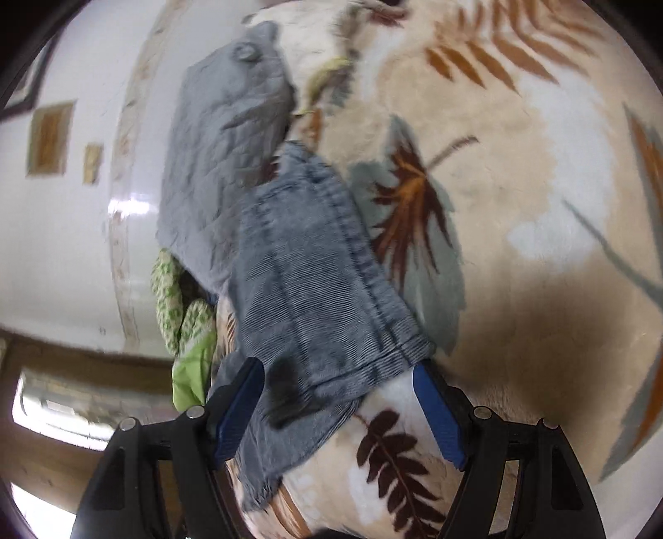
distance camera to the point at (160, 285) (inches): 28.1
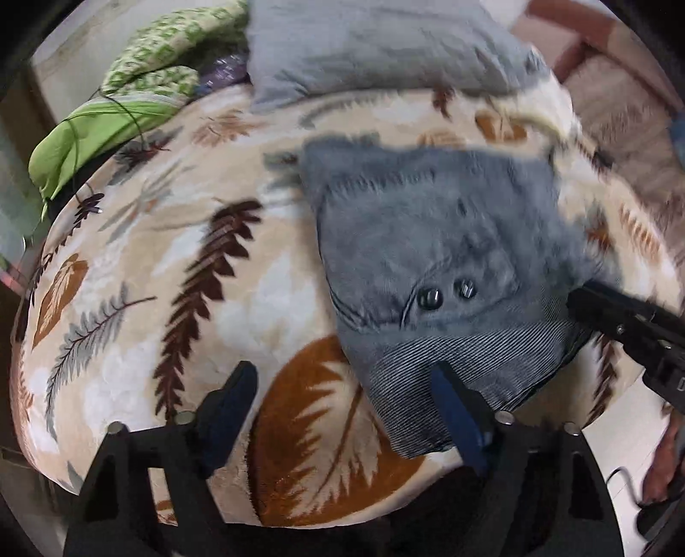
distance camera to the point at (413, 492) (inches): 5.3
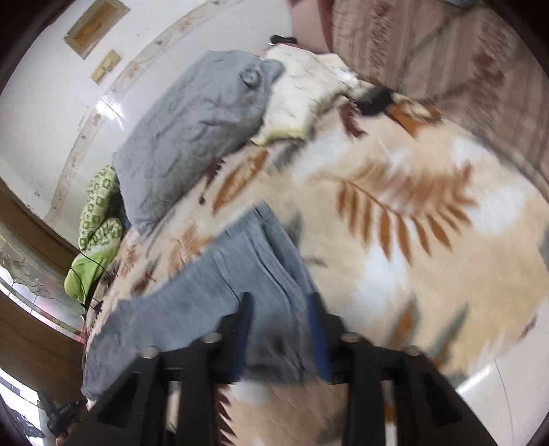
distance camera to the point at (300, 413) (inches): 5.1
